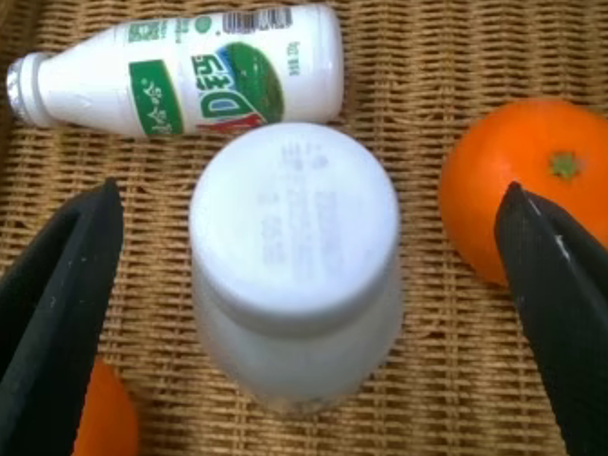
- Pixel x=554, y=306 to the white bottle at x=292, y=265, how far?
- 48 mm.
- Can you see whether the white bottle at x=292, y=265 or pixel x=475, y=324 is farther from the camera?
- Pixel x=475, y=324.
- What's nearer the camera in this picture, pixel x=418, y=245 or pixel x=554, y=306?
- Pixel x=554, y=306.
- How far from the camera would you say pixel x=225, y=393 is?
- 246 mm.
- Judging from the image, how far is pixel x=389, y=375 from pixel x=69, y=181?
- 177 mm.
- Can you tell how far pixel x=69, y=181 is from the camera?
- 283 mm.
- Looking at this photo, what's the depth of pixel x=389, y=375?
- 248 mm.
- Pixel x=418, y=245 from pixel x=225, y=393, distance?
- 107 mm.
